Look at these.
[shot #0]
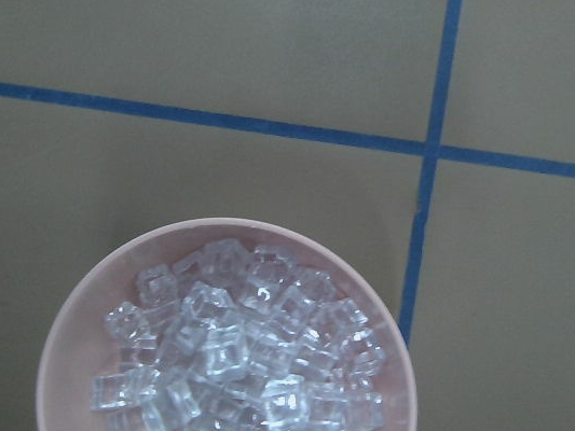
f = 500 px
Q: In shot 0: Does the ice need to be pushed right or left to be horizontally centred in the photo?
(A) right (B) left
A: (A)
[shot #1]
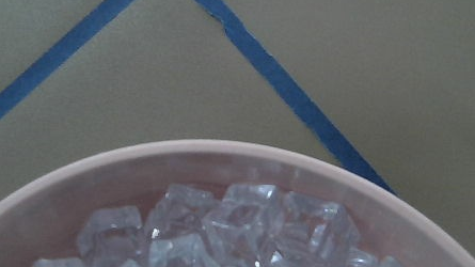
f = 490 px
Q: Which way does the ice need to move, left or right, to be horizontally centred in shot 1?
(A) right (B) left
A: (A)
